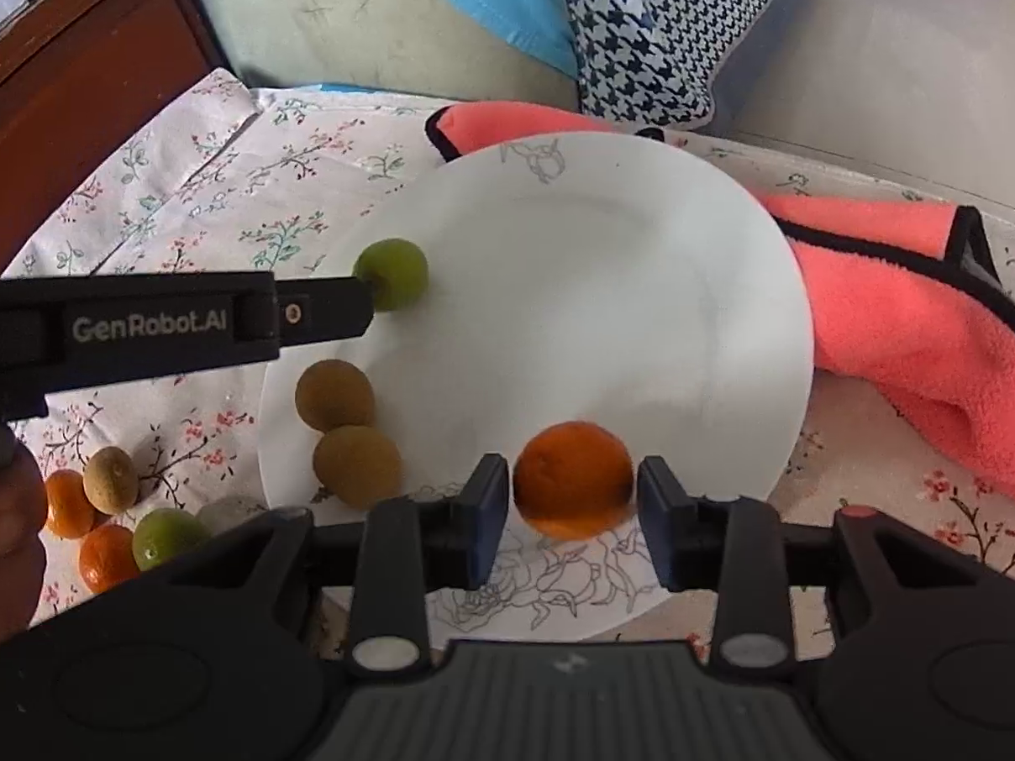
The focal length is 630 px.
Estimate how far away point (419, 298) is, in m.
0.245
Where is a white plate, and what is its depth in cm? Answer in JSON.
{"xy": [607, 279], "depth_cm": 22.8}
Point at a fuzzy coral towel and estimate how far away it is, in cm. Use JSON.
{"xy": [911, 309], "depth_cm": 16.9}
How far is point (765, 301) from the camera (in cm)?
19.3
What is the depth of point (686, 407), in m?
0.188
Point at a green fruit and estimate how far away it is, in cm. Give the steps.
Location: (392, 268)
Endpoints: (375, 242), (413, 303)
Size in pixels = √((413 − 375)² + (303 − 242)²) = 72 px
Actual size ≈ 2.8 cm
Depth = focal length × actual size / size in pixels = 630 × 2.8 / 72 = 24.5 cm
